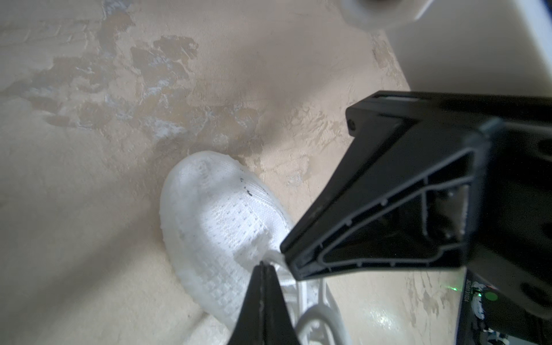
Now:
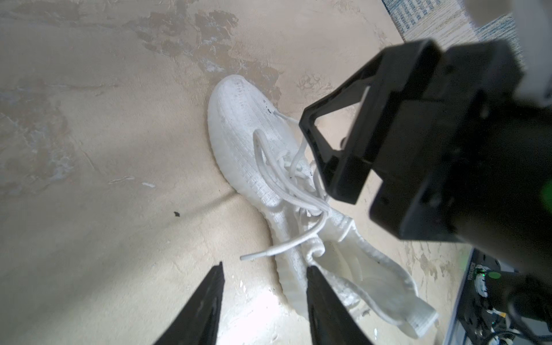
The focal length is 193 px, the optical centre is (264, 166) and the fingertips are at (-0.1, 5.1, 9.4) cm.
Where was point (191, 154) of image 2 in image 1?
[142, 277]
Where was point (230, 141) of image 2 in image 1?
[195, 267]
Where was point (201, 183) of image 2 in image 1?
[160, 316]
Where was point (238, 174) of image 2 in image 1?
[211, 303]
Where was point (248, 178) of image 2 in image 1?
[223, 304]
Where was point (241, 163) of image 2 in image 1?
[213, 291]
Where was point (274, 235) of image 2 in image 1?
out of view
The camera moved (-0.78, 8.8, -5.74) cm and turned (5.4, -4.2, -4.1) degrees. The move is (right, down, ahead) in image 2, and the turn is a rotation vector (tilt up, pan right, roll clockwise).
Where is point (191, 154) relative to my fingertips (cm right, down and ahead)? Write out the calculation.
Same point in image 1: (142, 277)
Lens distortion: small
Corrected for the turn = (142, 277) rotated by (-5.4, 4.2, 4.1) degrees = (146, 288)
Shift in y = 288 - 154 = 134 px
Pixels from centre = 288 - 166 = 122 px
Depth = (focal length × move down - pixels from centre × move ahead) / shift = (193 × 8.8 - 122 × (-5.74)) / 134 = (1698.4 - (-700.28)) / 134 = 2398.68 / 134 = 17.9 cm
Right of the camera = (x - centre x) × depth / focal length = (191 - 264) × 17.9 / 193 = -6.8 cm
Down from the camera = (y - centre y) × depth / focal length = (154 - 166) × 17.9 / 193 = -1.1 cm
From the fingertips = (right, down, depth) - fingertips = (-6.8, -1.1, 17.9) - (-0.1, 5.1, 9.4) = (-6.7, -6.2, 8.5) cm
Would the fingertips close on that exact spot? no
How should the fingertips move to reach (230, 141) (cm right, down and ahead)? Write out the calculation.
Same point in image 1: (195, 267)
Lens distortion: small
Corrected for the turn = (195, 267) rotated by (-5.4, 4.2, 4.1) degrees = (199, 283)
Shift in y = 283 - 141 = 142 px
Pixels from centre = 283 - 166 = 117 px
Depth = (focal length × move down - pixels from centre × move ahead) / shift = (193 × 8.8 - 117 × (-5.74)) / 142 = (1698.4 - (-671.58)) / 142 = 2369.98 / 142 = 16.7 cm
Right of the camera ≈ -3.0 cm
Down from the camera ≈ -2.0 cm
From the fingertips = (right, down, depth) - fingertips = (-3.0, -2.0, 16.7) - (-0.1, 5.1, 9.4) = (-2.9, -7.1, 7.3) cm
Would the fingertips close on that exact spot? no
